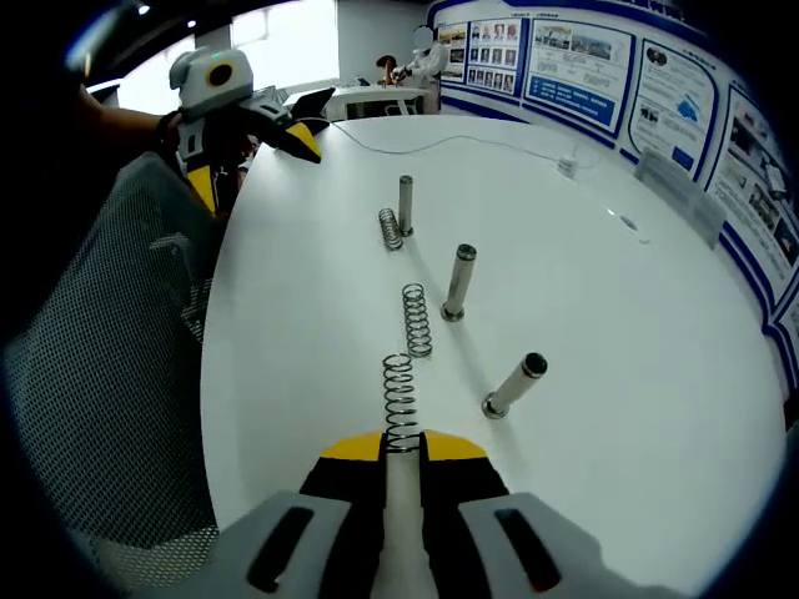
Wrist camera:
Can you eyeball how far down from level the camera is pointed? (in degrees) 50
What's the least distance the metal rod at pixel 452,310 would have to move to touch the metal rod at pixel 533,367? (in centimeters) 5.9
